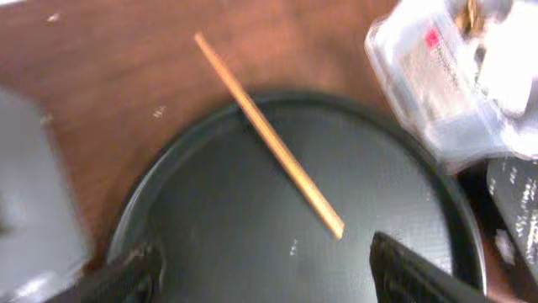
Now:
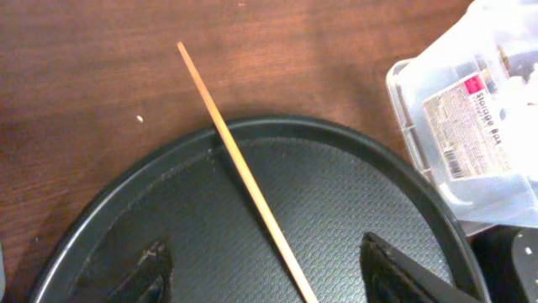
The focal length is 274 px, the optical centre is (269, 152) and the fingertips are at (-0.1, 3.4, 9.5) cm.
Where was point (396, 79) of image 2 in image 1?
[373, 40]
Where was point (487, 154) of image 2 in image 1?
[451, 99]
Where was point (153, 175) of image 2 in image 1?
[178, 156]
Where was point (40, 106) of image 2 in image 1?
[85, 114]
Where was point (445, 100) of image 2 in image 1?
[414, 55]
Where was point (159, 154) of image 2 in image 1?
[177, 139]
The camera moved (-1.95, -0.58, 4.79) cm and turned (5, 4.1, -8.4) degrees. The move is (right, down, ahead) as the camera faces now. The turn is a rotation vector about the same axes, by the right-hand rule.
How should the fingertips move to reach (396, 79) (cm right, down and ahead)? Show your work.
Same point in image 1: (373, 40)
Lens distortion: small
Without the rotation = (373, 40) rotated by (-5, -4.1, 8.4) degrees = (361, 83)
Parallax in x = 361 - 396 = -35 px
Pixels from centre = 361 - 269 = 92 px
Depth = (focal length * move right - pixels from centre * move ahead) / parallax = (274 * (-1.95) - 92 * 4.79) / (-35) = (-534.3 - 440.68) / (-35) = -974.98 / (-35) = 27.9 cm
Right of the camera = (x - centre x) * depth / focal length = (396 - 269) * 27.9 / 274 = 12.9 cm
Down from the camera = (y - centre y) * depth / focal length = (79 - 152) * 27.9 / 274 = -7.4 cm
From the fingertips = (right, down, depth) - fingertips = (12.9, -7.4, 27.9) - (-0.1, 3.4, 9.5) = (13.0, -10.8, 18.4) cm
Between the fingers? no
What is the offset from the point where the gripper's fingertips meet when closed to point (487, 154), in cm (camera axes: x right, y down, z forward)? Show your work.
Same point in image 1: (451, 99)
Lens distortion: small
Without the rotation = (451, 99) rotated by (-5, -4.1, 8.4) degrees = (426, 149)
Parallax in x = 426 - 487 = -61 px
Pixels from centre = 426 - 269 = 157 px
Depth = (focal length * move right - pixels from centre * move ahead) / parallax = (274 * (-1.95) - 157 * 4.79) / (-61) = (-534.3 - 752.03) / (-61) = -1286.33 / (-61) = 21.1 cm
Right of the camera: about 17.0 cm
Down from the camera: about 0.2 cm
From the fingertips = (right, down, depth) - fingertips = (17.0, 0.2, 21.1) - (-0.1, 3.4, 9.5) = (17.1, -3.2, 11.6) cm
Between the fingers? no
